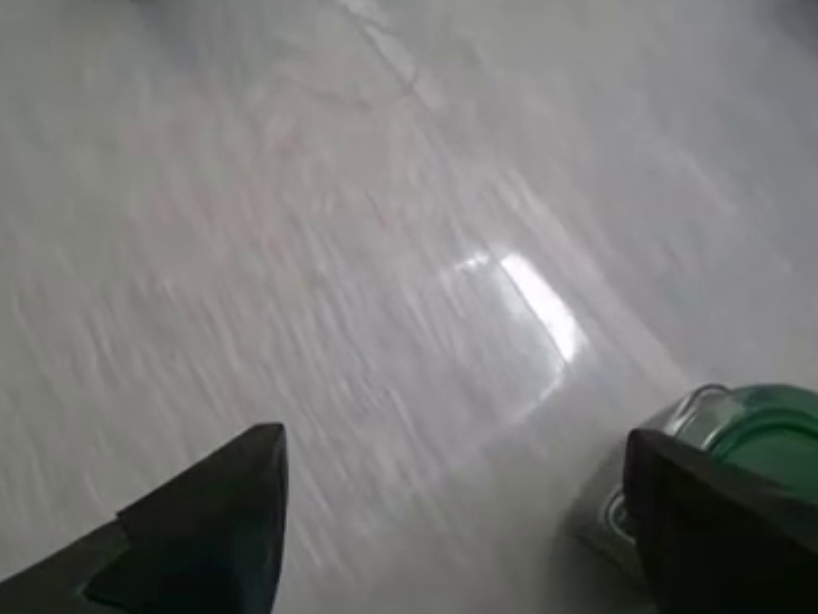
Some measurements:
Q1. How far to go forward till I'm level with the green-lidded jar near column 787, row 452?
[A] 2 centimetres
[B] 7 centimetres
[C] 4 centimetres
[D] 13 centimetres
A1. [A] 2 centimetres

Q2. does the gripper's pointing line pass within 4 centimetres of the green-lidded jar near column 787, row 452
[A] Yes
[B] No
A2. [B] No

